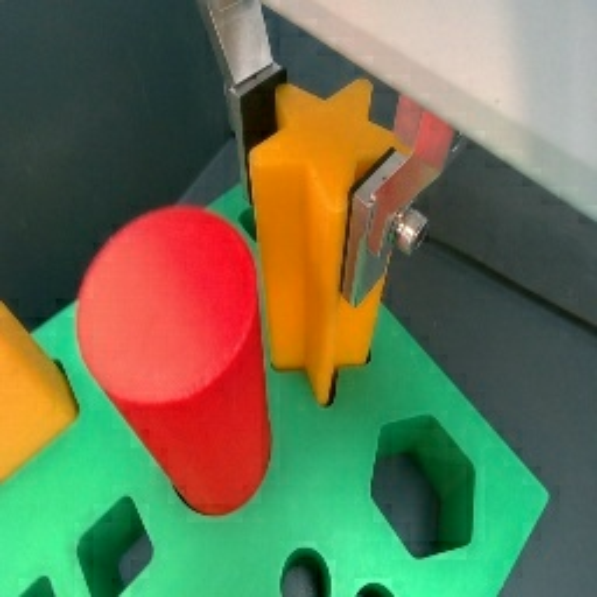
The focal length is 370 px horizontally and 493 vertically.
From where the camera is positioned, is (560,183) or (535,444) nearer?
(560,183)

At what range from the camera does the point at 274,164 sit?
119 mm

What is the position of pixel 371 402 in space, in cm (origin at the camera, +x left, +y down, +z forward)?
(-4.3, 4.2, 19.4)

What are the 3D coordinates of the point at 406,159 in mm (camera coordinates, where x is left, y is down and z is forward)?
(-33, -30, 105)

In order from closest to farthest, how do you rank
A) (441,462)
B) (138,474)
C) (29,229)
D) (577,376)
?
(138,474) < (441,462) < (29,229) < (577,376)

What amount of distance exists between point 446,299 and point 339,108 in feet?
0.629

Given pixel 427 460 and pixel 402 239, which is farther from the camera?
pixel 427 460

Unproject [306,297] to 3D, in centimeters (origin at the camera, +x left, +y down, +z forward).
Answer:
(-0.7, 0.0, 16.0)

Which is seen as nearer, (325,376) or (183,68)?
(325,376)

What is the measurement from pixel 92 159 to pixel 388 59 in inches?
9.35

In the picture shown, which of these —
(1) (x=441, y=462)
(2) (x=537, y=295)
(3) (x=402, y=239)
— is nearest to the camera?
(3) (x=402, y=239)

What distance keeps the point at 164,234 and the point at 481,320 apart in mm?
249

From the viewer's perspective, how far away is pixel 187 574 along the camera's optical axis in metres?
0.157

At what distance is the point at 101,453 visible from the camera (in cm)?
17.9

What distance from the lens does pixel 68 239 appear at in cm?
24.9

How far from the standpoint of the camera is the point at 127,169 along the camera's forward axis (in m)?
0.274

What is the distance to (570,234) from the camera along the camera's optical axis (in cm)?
26.5

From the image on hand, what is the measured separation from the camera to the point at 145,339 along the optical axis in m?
0.096

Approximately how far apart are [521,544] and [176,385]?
0.546ft

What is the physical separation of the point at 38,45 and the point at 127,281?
17.5cm

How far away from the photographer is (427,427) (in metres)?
0.200

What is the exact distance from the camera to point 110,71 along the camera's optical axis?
24.4 centimetres
